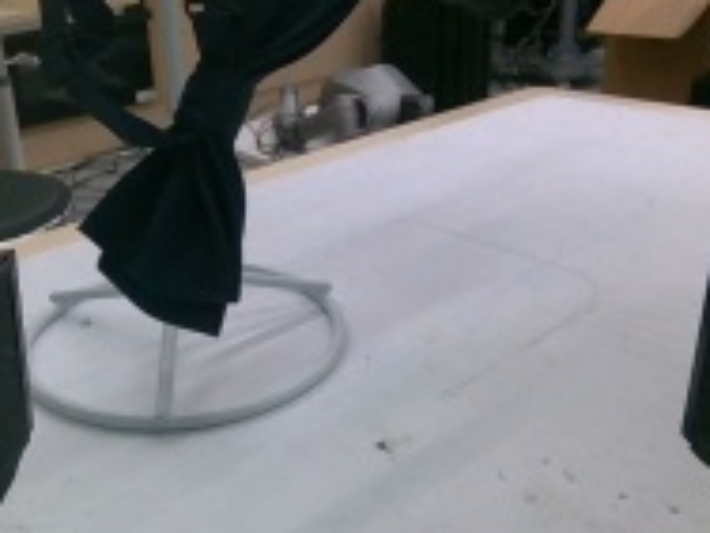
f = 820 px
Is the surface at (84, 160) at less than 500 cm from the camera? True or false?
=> true
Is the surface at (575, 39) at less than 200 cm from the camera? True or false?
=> false
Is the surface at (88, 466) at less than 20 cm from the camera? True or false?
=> false
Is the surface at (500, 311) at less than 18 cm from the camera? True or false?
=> false
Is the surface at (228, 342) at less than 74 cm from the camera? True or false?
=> true
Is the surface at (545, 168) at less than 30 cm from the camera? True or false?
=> false
